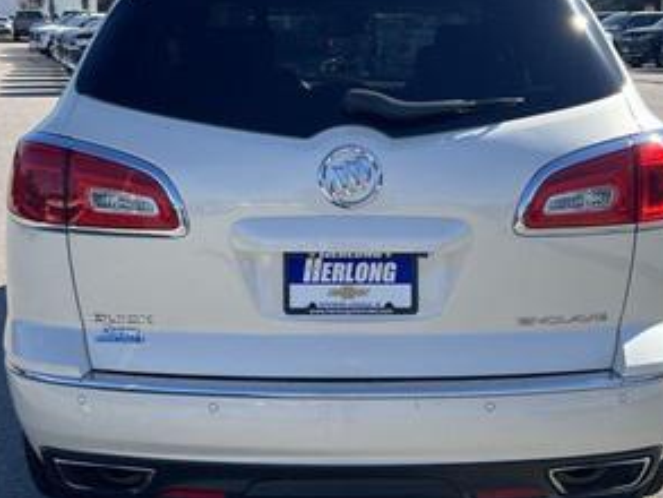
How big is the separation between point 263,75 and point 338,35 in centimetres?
55

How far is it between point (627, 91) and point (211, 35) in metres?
1.22

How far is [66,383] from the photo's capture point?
2926mm

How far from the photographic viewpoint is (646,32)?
1482 inches

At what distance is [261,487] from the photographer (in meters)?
2.86

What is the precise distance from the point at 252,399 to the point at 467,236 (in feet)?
2.31

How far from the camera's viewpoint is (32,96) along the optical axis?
72.1 feet

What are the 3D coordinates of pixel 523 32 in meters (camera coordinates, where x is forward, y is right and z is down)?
(3.14, 0.57, -0.64)

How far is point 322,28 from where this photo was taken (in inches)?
135

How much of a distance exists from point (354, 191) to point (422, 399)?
567mm

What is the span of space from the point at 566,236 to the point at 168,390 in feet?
3.72

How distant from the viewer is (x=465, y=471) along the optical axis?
112 inches

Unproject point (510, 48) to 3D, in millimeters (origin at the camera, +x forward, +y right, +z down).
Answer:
(3098, 518, -581)

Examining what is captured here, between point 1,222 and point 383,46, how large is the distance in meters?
6.04

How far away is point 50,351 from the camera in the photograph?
9.74ft

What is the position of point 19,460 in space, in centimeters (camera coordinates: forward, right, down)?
(423, -122, 82)

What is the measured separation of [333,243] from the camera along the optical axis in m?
2.83

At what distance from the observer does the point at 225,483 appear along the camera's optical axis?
2871 mm
